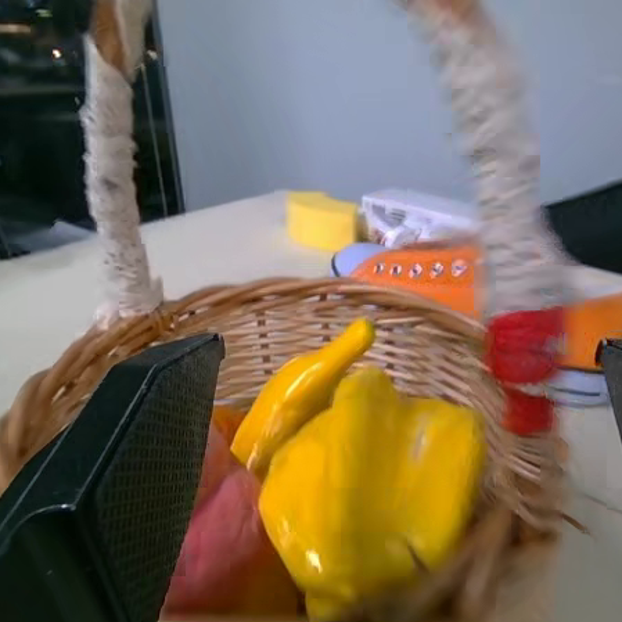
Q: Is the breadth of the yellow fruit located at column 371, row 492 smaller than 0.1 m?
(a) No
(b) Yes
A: b
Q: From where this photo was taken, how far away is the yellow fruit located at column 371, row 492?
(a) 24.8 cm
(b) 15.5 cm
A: b
